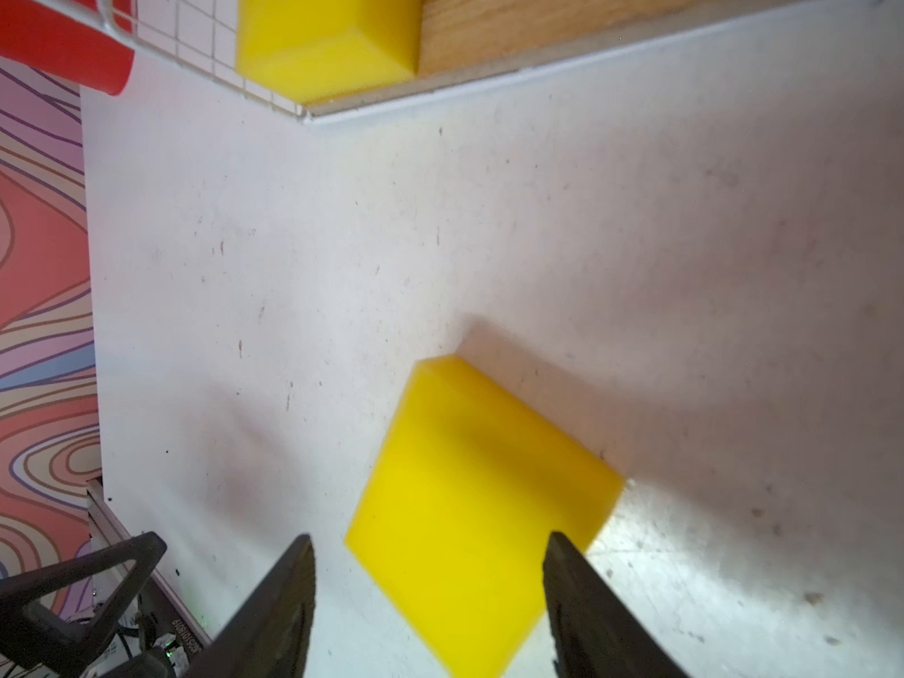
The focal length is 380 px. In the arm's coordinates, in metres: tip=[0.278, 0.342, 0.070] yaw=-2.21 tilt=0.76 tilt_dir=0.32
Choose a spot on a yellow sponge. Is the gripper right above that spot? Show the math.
Yellow sponge: pixel (482, 498)
Going straight down, the gripper lands at: (476, 508)
Offset right in the image ≈ 0.002 m
Offset up in the image ≈ 0.004 m
Image right, in the arm's axes = (cos(yaw), sin(yaw)) = (cos(-2.21), sin(-2.21)) = (-0.597, -0.803)
Image up, in the arm's axes = (-sin(yaw), cos(yaw)) = (0.803, -0.597)
Move = offset right × image right + offset up × image up = 0.002 × (-0.597, -0.803) + 0.004 × (0.803, -0.597) = (0.002, -0.004) m
Target = tip + move = (0.278, 0.342) + (0.002, -0.004) = (0.280, 0.338) m
Distance to move = √(0.002² + (-0.004)²) = 0.004 m
Lined up (within 0.02 m)? 0.004 < 0.02, so yes
